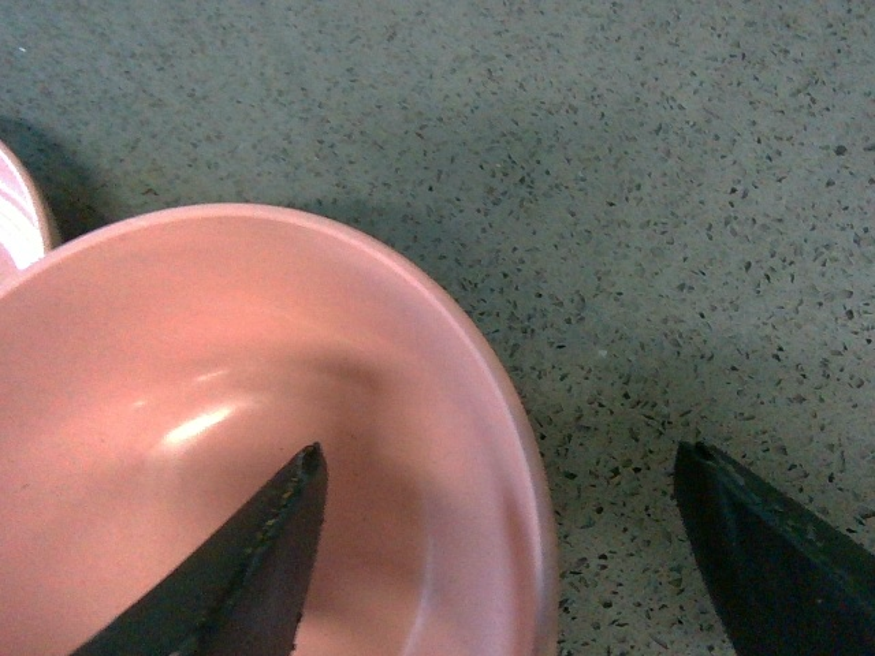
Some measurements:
1. Should the hand be moved left or right to match up with the shallow pink plate at x=183, y=345?
That's left.
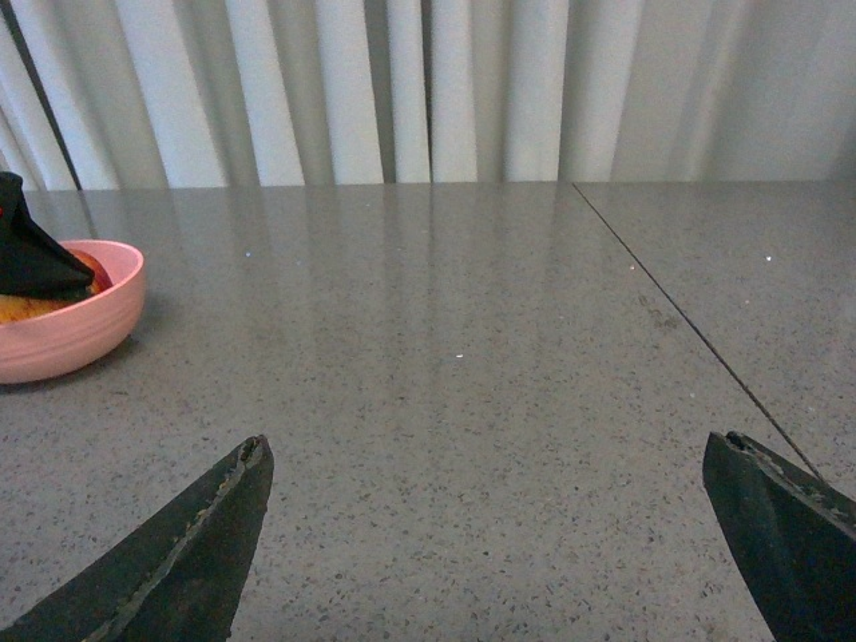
2. Should the hand be moved left or right to match up with the bowl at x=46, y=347?
That's left.
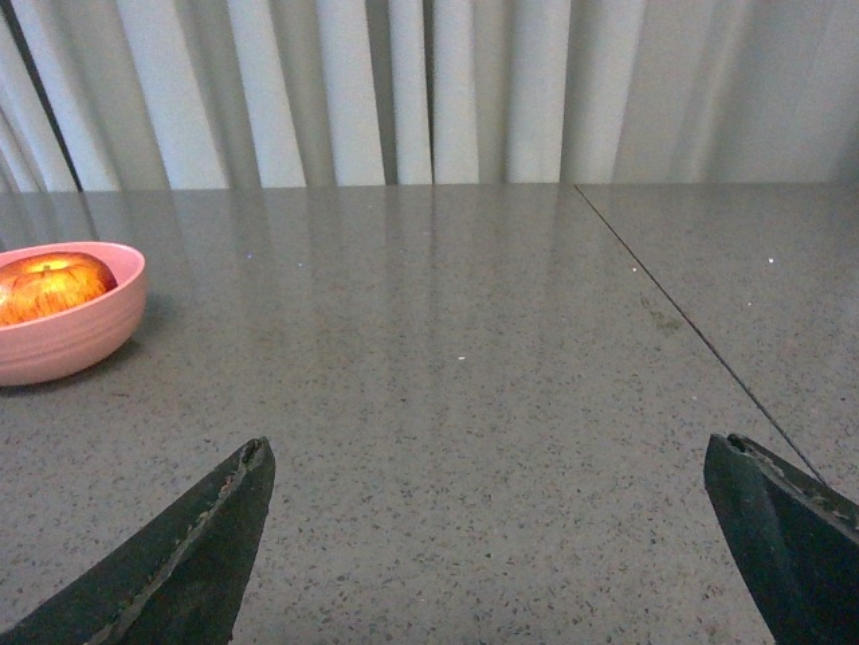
3. Should the hand be moved left or right to match up with the apple?
That's left.
